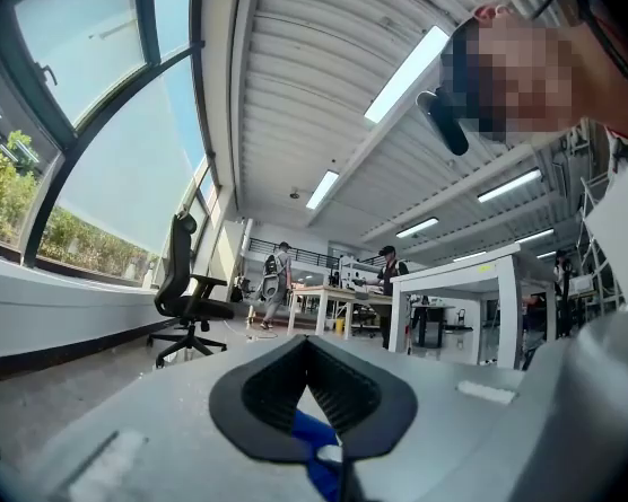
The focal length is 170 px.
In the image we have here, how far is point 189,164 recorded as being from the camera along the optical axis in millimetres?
1799

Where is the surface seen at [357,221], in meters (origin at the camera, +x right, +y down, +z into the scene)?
(1.163, -0.784, 4.496)

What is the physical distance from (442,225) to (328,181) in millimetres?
3255

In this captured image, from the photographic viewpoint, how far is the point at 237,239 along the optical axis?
295.2 centimetres

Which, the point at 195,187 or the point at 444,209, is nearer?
the point at 195,187

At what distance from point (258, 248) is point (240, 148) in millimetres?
2763

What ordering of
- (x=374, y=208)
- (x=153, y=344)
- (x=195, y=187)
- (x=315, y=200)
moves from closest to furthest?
(x=153, y=344) < (x=195, y=187) < (x=315, y=200) < (x=374, y=208)

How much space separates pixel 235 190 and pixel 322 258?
9.708 ft

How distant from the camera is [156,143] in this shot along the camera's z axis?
1058 millimetres

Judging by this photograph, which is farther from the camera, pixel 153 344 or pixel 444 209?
pixel 444 209

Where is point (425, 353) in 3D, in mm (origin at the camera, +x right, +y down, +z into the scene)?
(1586, 1440, 1993)

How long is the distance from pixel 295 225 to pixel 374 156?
277.8 cm

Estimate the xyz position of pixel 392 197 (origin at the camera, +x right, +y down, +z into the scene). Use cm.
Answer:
(162.9, -109.4, 332.8)

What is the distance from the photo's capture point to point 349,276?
14.990ft

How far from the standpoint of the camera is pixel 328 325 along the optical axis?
4.035 meters

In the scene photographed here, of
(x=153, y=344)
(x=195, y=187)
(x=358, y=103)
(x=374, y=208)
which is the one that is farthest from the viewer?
(x=374, y=208)

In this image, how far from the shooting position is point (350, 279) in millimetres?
4567

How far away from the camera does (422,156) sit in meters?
2.211

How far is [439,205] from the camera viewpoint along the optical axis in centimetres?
297.5

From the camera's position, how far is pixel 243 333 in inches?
82.77

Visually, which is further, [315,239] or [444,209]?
[315,239]

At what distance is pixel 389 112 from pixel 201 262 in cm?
347.5

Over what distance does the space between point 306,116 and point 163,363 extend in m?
2.864
